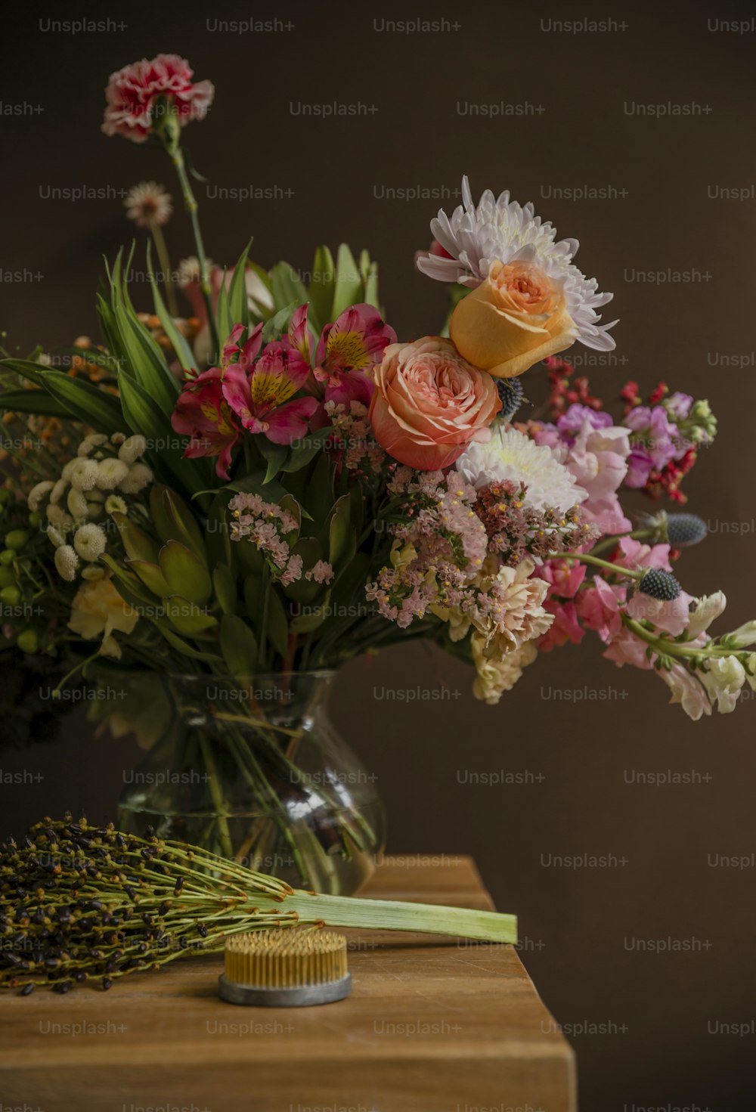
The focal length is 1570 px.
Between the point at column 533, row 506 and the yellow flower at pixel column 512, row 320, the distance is 10.9 cm.
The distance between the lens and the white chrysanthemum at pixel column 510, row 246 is 86.9 cm.
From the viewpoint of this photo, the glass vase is 96.0 cm away.
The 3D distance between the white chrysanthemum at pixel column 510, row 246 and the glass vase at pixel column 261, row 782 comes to 35.3 cm.
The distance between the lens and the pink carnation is 96.7 cm.
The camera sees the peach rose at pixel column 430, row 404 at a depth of 85.2 cm.
